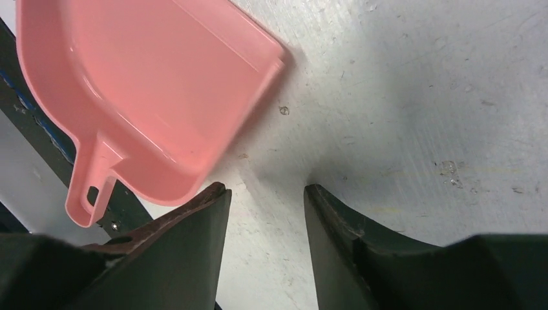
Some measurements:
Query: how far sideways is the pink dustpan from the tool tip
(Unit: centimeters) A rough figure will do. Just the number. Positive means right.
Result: -6
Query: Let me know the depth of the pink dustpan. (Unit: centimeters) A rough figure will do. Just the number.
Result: 15
